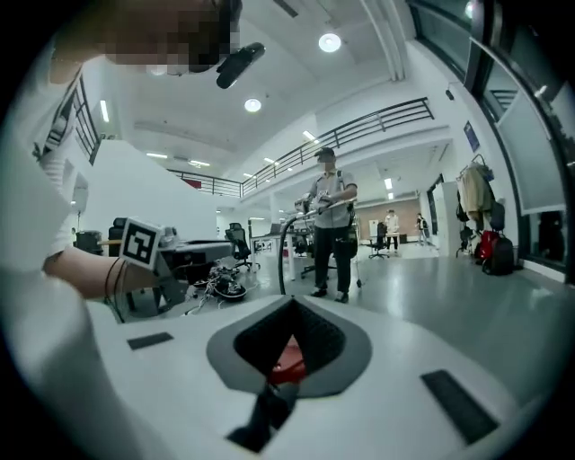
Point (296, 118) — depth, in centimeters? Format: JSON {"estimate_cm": 437.1}
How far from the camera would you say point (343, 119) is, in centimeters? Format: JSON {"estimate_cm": 331.1}
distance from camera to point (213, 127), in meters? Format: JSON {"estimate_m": 5.068}
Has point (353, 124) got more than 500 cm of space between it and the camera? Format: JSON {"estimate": false}
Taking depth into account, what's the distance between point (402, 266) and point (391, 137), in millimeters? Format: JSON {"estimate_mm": 2779}
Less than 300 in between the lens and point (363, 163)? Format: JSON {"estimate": true}
